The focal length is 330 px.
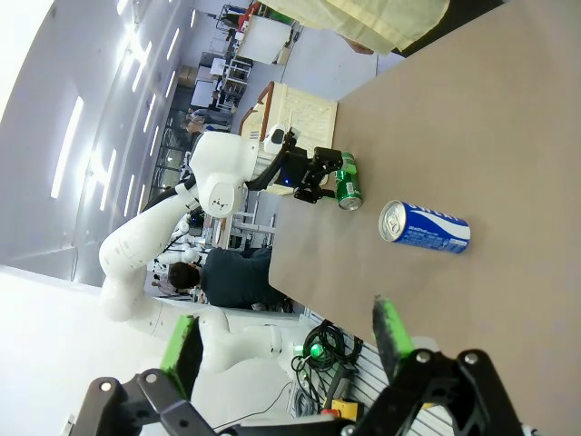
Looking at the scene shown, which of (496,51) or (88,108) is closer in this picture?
(496,51)

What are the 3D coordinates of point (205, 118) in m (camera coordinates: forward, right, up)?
(5.013, -1.388, 1.708)

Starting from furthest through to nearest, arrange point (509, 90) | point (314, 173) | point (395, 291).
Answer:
point (314, 173) → point (395, 291) → point (509, 90)

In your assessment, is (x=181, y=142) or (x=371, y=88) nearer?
(x=371, y=88)

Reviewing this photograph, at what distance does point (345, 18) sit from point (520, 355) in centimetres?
75.4

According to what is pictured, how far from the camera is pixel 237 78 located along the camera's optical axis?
16.770ft

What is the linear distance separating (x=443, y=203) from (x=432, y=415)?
429 millimetres

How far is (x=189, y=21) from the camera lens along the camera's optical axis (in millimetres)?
4713

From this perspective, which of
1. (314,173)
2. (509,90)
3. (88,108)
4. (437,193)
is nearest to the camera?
(509,90)

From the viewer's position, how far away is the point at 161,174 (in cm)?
477.7

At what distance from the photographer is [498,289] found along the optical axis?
0.360m

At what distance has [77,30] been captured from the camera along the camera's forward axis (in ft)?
6.834

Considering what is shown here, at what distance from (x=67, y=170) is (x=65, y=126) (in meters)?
0.474

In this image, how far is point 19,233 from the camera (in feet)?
6.546

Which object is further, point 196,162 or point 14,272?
point 14,272

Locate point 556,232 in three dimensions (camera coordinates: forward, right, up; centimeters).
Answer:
(29.2, 31.0, -1.0)

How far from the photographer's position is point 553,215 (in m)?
0.299

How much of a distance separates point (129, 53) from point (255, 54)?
6.717 ft

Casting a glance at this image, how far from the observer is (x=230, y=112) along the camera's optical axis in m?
5.159

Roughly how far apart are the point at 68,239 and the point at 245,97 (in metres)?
3.685

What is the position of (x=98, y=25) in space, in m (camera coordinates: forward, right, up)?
(2.427, -1.914, 1.966)

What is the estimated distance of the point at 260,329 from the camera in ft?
3.247

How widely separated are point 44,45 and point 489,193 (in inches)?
110.83
